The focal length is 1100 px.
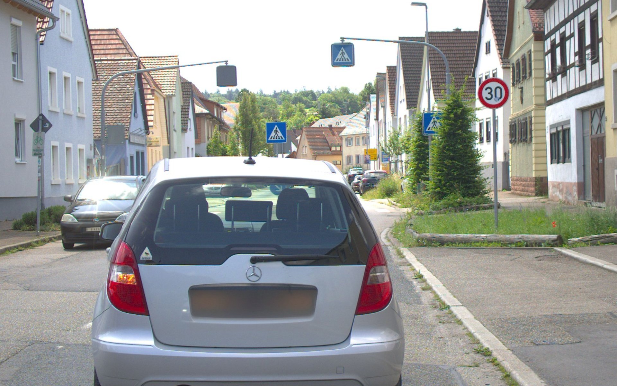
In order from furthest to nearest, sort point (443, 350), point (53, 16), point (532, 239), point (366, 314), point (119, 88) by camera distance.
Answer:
point (119, 88), point (53, 16), point (532, 239), point (443, 350), point (366, 314)

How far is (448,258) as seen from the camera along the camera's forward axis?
59.9 ft

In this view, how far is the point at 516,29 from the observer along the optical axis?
56.4 m

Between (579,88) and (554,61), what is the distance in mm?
8232

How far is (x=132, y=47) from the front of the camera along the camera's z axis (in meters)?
60.1

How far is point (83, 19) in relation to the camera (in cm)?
4102

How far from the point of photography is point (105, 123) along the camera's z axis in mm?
50354

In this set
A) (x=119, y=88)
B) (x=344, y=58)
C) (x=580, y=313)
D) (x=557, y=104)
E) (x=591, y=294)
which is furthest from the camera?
(x=119, y=88)

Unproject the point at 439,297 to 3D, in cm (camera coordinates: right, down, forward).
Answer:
(161, 130, 1336)

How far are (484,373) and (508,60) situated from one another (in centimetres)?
4903

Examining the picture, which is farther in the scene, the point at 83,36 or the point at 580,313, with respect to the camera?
the point at 83,36

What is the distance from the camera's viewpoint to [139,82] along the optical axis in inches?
2051

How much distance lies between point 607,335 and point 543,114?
3485 cm

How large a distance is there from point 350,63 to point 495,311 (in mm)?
28438

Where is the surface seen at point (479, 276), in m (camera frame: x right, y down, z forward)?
(2.40, 1.20, 15.22)

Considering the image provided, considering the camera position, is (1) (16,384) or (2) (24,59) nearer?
(1) (16,384)

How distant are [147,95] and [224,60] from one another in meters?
9.90

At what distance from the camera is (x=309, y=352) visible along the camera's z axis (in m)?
5.83

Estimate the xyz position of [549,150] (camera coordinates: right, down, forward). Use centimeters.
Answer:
(957, -150, 4346)

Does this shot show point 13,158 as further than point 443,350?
Yes

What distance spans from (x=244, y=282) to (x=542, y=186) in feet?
130

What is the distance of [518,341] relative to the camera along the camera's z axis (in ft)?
31.7

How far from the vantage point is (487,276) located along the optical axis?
49.7 ft
